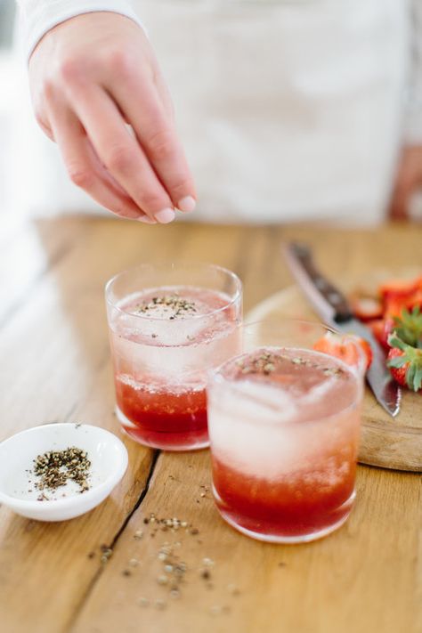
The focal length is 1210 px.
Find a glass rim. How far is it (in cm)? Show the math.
Location: (349, 369)
Edges: (210, 369), (363, 382)
Size in the image = √((363 − 210)² + (382 − 369)²) = 154 px
Real size ≈ 8.3 cm
Depth = focal length × real size ÷ size in the image = 1210 × 8.3 ÷ 154 = 65.2 cm
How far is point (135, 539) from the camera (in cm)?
65.3
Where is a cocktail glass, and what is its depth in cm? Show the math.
Location: (286, 432)
Edges: (279, 542), (291, 320)
Size in the image = √((291 − 279)² + (542 − 320)²) = 222 px
Real size ≈ 11.9 cm
Depth = focal length × real size ÷ size in the image = 1210 × 11.9 ÷ 222 = 64.9 cm
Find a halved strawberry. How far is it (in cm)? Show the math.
Location: (344, 348)
Edges: (316, 341), (371, 355)
Size in the image = √((371 − 316)² + (355 − 341)²) = 57 px
Real size ≈ 3.3 cm
Depth = focal length × real size ÷ size in the image = 1210 × 3.3 ÷ 57 = 70.1 cm
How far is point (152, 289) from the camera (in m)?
0.783
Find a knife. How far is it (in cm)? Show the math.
Location: (342, 320)
Edges: (288, 244), (399, 409)
Size in the image = √((399 − 288)² + (409 − 244)²) = 199 px
Real size ≈ 13.9 cm
Depth = focal length × real size ÷ size in the image = 1210 × 13.9 ÷ 199 = 84.5 cm
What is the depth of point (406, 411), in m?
0.728
